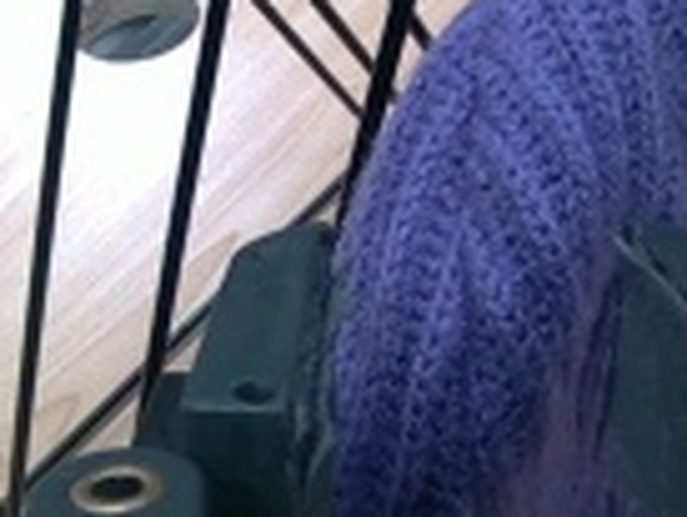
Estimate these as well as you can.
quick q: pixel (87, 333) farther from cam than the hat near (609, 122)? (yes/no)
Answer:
Yes
